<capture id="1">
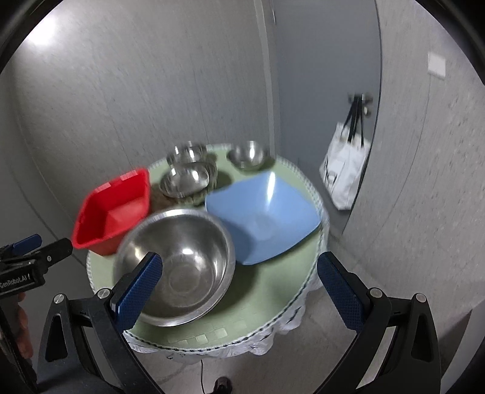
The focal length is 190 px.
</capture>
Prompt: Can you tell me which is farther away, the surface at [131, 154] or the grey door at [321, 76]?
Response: surface at [131, 154]

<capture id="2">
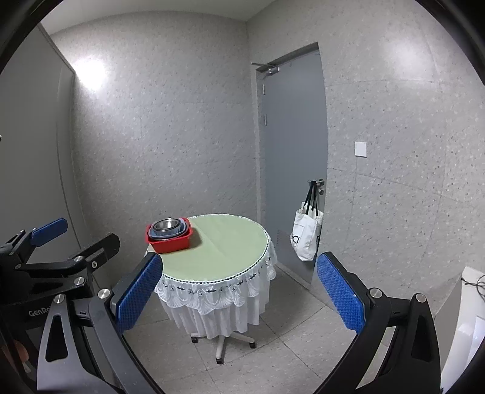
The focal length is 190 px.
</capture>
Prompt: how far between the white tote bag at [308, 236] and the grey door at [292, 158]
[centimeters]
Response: 69.8

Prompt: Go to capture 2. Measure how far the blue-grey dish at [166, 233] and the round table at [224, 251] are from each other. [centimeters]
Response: 27.9

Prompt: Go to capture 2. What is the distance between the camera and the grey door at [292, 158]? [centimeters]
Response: 159.0

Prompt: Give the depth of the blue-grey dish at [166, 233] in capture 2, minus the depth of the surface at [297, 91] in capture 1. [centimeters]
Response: -27.4

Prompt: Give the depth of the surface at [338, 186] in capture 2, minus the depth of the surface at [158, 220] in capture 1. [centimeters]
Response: 87.6

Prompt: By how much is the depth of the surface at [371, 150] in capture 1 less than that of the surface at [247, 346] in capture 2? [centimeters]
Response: 32.8

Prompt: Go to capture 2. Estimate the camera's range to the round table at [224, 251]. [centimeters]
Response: 79.5

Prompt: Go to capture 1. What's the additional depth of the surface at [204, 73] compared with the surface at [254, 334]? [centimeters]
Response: 77.6

